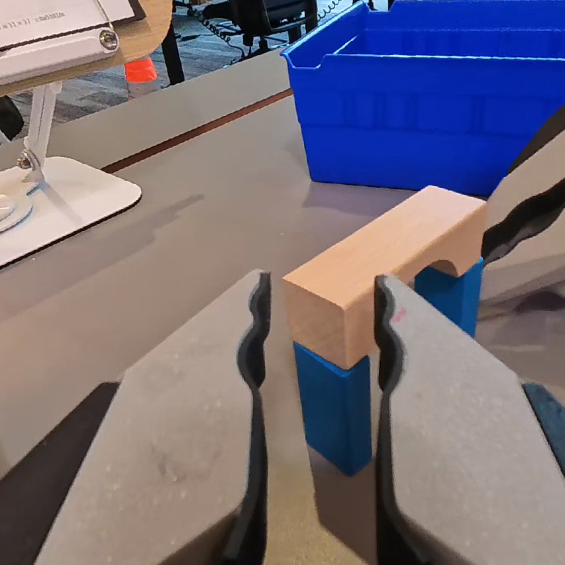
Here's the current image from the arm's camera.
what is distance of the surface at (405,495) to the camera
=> approximately 7.0 centimeters
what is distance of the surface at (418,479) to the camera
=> approximately 7.3 centimeters
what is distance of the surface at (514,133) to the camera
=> approximately 36.6 centimeters
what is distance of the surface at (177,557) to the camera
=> approximately 6.4 centimeters
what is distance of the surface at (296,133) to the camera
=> approximately 56.0 centimeters
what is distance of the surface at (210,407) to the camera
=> approximately 8.9 centimeters
